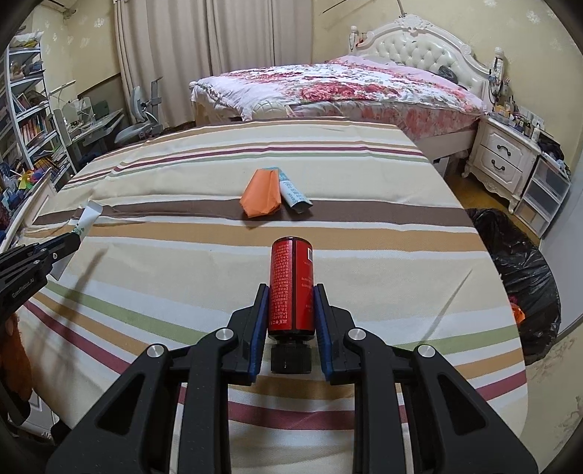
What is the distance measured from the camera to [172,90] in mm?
2005

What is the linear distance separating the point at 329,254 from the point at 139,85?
2.916 meters

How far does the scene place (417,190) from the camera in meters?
0.222

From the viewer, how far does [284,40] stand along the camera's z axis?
2.160 m

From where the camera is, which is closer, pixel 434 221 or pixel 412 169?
pixel 434 221

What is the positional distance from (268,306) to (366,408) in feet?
0.229

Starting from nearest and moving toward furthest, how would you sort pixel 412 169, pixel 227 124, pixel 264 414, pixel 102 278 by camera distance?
1. pixel 264 414
2. pixel 102 278
3. pixel 412 169
4. pixel 227 124

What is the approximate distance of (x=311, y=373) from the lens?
11.4 centimetres

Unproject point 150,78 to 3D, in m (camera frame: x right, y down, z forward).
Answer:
(-1.602, -1.798, 1.752)

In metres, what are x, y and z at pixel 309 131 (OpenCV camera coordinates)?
(0.029, -0.171, 0.344)

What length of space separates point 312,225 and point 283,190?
4.7 centimetres

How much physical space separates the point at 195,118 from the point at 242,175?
2169 millimetres

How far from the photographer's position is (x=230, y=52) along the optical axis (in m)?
2.002

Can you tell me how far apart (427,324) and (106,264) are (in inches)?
11.27

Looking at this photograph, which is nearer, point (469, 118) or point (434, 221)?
point (434, 221)

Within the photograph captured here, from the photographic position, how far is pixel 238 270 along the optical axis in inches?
6.62

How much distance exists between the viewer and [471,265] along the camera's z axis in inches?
5.96

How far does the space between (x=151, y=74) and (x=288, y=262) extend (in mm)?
2920

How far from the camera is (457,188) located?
1299mm

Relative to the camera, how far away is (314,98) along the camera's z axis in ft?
1.941

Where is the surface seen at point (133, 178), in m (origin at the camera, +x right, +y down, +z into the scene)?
(-0.251, -0.092, 0.292)

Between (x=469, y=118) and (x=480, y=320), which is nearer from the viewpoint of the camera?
(x=480, y=320)

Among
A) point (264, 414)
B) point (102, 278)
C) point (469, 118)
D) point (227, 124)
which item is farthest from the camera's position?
point (469, 118)
